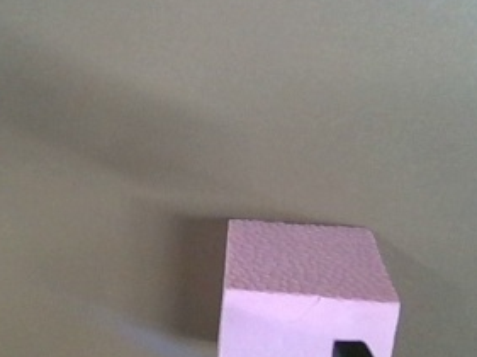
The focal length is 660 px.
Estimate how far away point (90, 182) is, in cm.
28.1
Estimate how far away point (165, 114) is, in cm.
26.9
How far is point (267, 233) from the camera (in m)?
0.26
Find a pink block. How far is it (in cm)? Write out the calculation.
Location: (308, 288)
Opposite edges: (221, 328), (392, 342)
Span in the image = sqrt((392 - 221)^2 + (342 - 328)^2) = 172 px
Physical span: about 5.8 cm
Distance from the camera = focal length * physical span / span in the image = 660 * 5.8 / 172 = 22.3 cm
